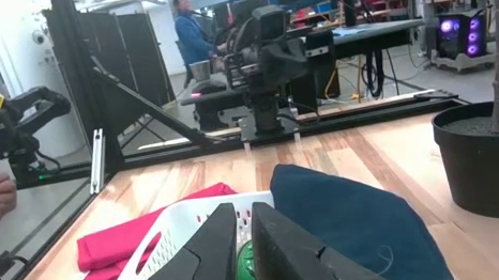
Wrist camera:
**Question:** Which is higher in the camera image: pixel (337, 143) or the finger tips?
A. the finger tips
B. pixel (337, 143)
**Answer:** B

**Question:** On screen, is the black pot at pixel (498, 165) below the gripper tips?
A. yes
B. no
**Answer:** B

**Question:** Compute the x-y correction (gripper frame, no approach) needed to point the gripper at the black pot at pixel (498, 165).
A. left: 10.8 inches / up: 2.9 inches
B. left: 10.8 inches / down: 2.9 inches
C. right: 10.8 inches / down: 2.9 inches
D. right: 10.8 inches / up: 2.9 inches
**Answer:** C

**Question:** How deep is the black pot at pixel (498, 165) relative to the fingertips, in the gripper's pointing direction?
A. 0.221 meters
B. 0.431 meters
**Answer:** A

